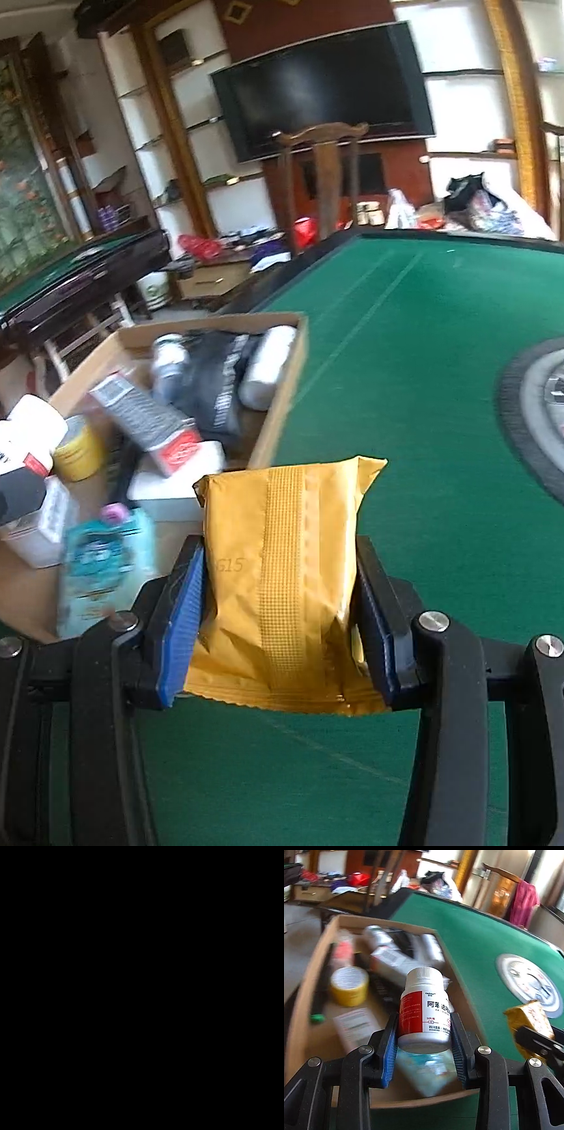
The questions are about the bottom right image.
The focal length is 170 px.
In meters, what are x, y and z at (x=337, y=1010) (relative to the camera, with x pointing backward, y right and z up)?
(-0.192, -0.105, -0.027)

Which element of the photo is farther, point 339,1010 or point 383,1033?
point 339,1010

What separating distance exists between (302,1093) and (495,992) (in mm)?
333

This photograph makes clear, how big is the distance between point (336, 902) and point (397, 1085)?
4.192 feet

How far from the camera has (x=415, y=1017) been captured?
0.097 m

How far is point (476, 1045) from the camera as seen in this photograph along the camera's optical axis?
0.281 ft

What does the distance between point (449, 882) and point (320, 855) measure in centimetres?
201.6

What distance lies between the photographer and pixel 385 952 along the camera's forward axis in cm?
21.1

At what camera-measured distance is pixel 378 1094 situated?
146 mm

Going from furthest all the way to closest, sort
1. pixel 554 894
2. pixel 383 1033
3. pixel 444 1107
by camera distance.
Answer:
pixel 554 894 > pixel 444 1107 > pixel 383 1033

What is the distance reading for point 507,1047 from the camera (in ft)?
0.771

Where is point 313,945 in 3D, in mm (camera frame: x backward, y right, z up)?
(-1356, -1048, 405)

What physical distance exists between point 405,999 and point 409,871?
2.339 metres

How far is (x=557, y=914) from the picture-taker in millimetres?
1441

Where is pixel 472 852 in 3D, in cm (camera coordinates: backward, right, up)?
(-156.7, 60.7, 167.8)

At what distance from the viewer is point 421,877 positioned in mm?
1924

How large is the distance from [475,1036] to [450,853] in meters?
2.368

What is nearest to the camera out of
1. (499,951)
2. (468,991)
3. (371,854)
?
(468,991)

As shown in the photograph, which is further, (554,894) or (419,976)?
(554,894)

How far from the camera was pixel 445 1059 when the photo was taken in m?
0.173

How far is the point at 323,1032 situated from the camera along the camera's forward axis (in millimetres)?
168

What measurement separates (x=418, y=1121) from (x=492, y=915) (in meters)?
0.791
